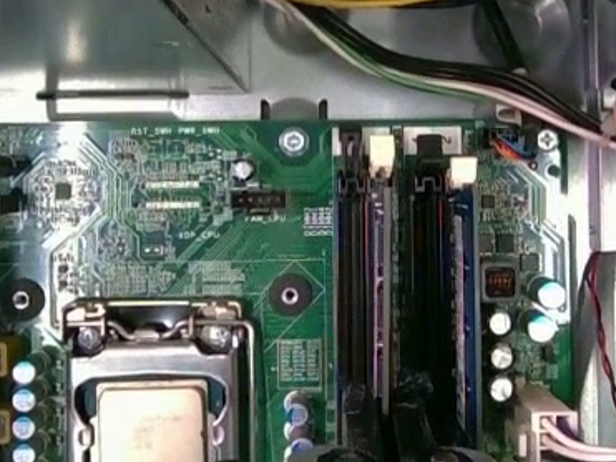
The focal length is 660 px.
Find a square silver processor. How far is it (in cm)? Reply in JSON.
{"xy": [151, 422], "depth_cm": 17.8}
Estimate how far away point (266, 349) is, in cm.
18.5
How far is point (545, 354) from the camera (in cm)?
18.1
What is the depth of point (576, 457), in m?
0.156
